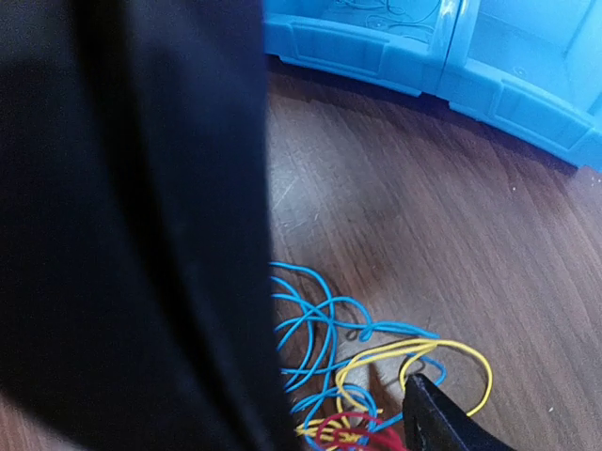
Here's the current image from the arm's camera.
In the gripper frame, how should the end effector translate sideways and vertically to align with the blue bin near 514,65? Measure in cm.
Right: 20.7cm and up: 13.4cm.
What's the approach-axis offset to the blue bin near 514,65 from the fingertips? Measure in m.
0.225m.
